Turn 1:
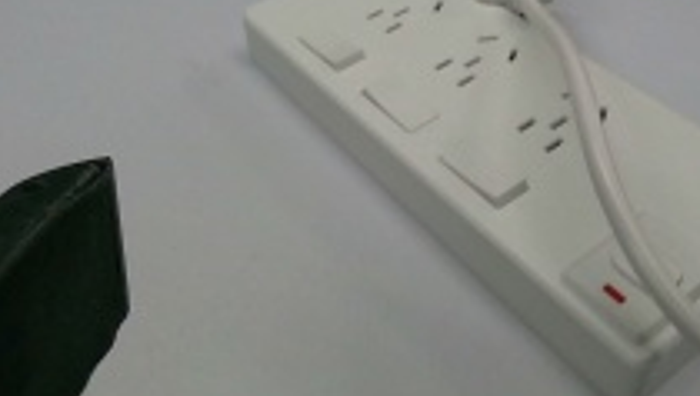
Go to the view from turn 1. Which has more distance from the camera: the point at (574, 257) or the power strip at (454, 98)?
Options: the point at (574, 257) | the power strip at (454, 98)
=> the power strip at (454, 98)
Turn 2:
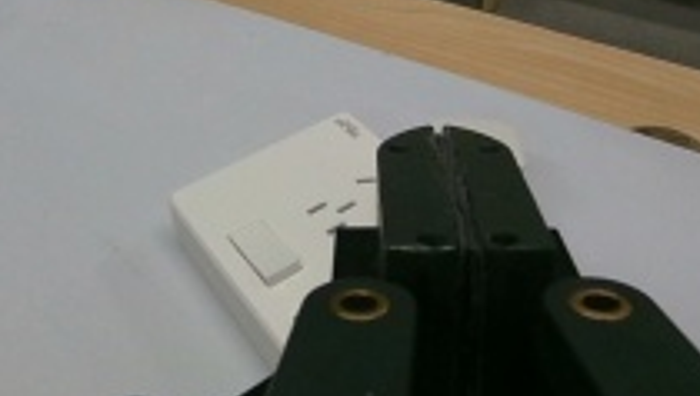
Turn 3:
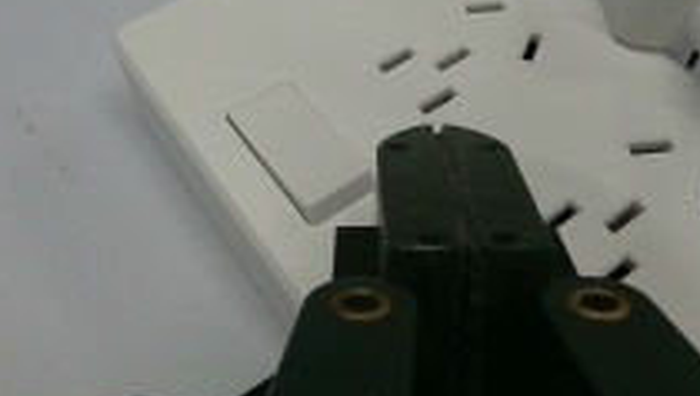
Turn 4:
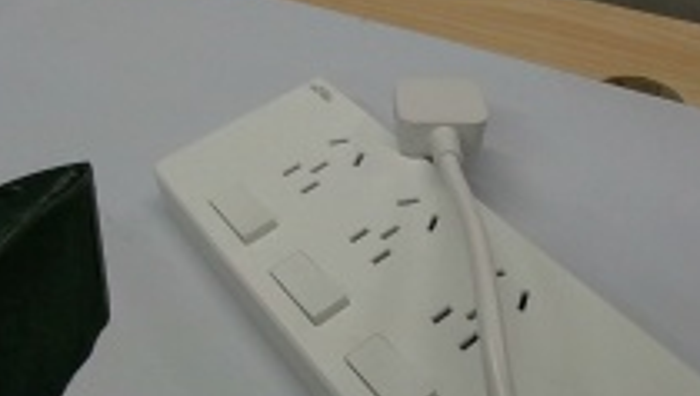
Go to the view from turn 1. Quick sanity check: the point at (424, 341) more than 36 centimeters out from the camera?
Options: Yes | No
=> No
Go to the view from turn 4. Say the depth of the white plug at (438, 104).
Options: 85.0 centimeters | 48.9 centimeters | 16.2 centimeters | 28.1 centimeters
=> 28.1 centimeters
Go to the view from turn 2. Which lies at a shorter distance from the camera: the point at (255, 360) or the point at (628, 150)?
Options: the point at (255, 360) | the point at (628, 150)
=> the point at (255, 360)
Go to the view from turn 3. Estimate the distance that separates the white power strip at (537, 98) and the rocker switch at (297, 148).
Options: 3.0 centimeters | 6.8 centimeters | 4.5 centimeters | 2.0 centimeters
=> 4.5 centimeters
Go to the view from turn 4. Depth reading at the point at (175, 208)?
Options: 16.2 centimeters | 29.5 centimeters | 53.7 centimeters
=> 29.5 centimeters
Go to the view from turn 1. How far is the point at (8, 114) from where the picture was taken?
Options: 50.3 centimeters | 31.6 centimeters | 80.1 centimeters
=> 31.6 centimeters
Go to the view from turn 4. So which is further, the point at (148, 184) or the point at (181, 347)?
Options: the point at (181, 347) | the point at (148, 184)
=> the point at (148, 184)
